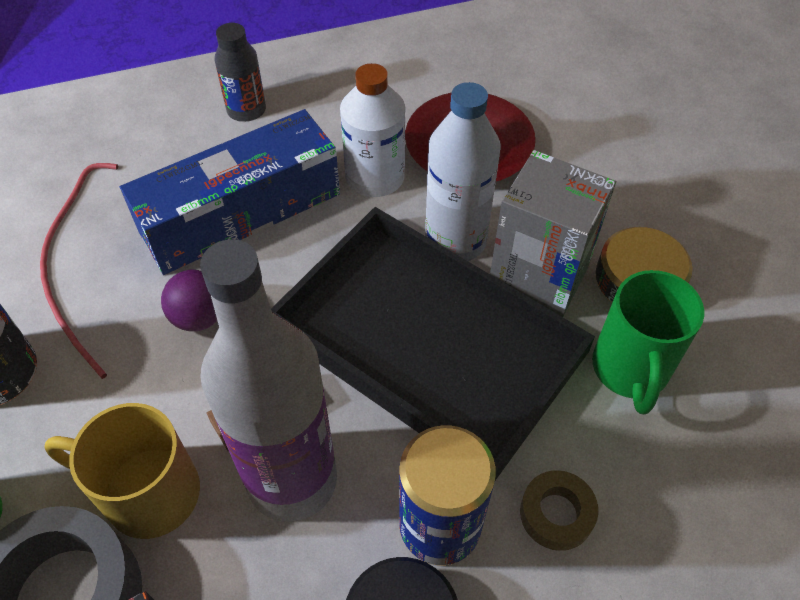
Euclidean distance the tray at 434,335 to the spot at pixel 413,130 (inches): 10.1
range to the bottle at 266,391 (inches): 19.2
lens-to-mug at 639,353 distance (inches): 25.9
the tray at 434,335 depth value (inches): 29.5
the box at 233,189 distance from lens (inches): 29.9
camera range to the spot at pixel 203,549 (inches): 25.2
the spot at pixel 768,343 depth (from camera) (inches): 29.4
